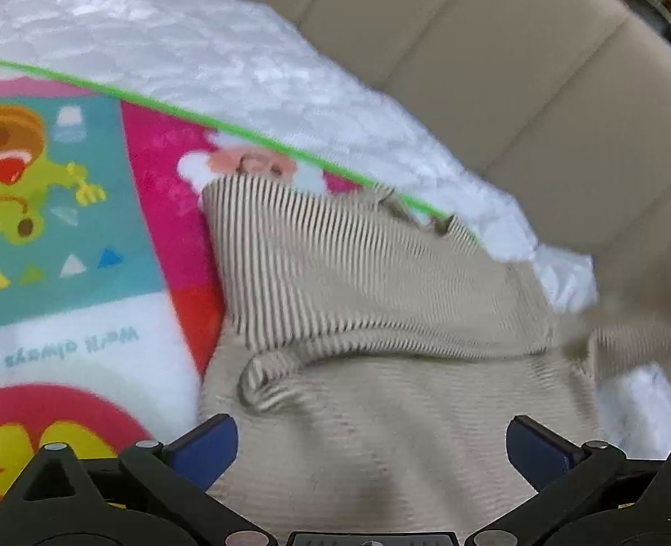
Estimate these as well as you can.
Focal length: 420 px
- From the camera's point of view, is the cartoon blanket at pixel <30, 259> or the white quilt at pixel <269, 67> farther away?
- The white quilt
- By what amount is the spot at pixel <428, 158> deeper than the spot at pixel <408, 232> (metres)? Round it.
- 0.20 meters
- Measure the straight-line distance from the cartoon blanket at pixel <30, 259> to the white quilt at pixel <269, 67>. (in metres) Round it.
- 0.37 meters
- How much depth separates the spot at pixel <230, 545> from the beige headboard at pixel <566, 101> (metres)? Round it.
- 0.37 meters
